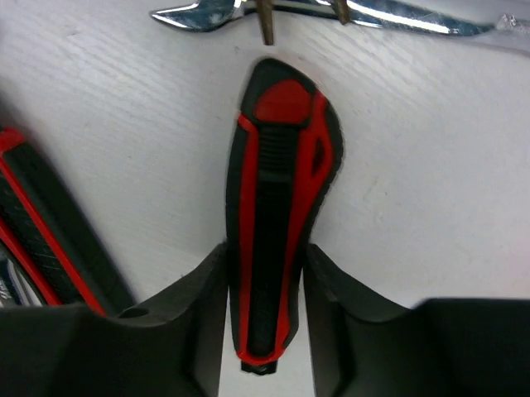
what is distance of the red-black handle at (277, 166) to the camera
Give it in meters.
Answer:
0.113
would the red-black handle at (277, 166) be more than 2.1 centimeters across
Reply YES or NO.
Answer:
YES
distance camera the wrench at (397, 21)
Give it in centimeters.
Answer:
10.4
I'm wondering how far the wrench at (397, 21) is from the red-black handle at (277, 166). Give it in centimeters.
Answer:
6.1
